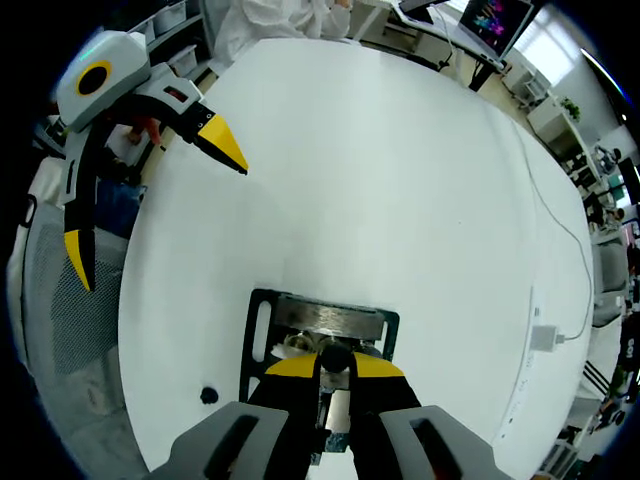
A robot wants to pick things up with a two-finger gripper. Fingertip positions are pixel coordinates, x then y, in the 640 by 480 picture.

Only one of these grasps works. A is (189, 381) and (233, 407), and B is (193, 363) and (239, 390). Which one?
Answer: A

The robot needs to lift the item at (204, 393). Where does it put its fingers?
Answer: [[207, 406], [210, 382]]

